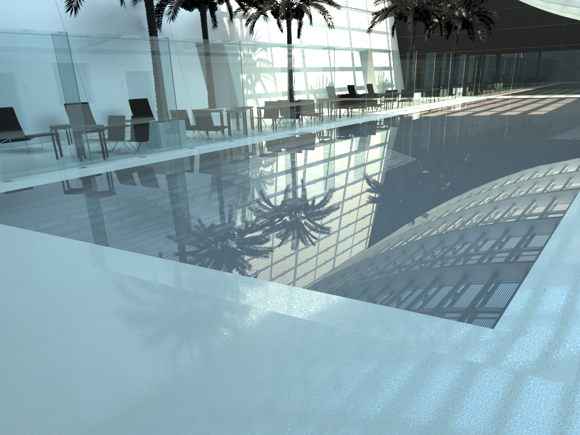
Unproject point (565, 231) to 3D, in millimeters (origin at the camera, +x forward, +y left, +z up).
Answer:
(5585, -3036, -159)

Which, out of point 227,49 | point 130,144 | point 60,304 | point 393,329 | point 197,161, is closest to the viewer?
point 393,329

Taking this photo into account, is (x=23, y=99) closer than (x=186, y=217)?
No

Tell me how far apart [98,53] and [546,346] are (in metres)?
11.3

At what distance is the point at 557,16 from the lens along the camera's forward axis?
35.5 metres

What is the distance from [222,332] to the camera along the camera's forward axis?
135 inches

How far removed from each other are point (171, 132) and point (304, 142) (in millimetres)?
3629

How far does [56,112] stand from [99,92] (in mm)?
1185

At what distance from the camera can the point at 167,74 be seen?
13501 millimetres

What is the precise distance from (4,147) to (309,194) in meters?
6.31

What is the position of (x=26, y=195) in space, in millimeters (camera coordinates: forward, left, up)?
(8738, 4484, 351)

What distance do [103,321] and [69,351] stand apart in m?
0.45

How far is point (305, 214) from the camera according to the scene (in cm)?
679

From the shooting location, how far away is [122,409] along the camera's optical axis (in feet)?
8.42

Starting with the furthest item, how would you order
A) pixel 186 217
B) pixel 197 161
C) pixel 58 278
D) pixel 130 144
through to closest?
pixel 130 144 → pixel 197 161 → pixel 186 217 → pixel 58 278

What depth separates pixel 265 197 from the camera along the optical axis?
794 centimetres

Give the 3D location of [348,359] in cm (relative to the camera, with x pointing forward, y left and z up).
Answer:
(300, -36, -87)

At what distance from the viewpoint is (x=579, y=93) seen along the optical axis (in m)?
34.4

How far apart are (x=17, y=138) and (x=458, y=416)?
1041 cm

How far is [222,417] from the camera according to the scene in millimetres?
2473

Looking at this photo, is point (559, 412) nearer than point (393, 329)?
Yes

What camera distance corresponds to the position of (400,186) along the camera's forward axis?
8.37m

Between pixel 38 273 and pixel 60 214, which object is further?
pixel 60 214
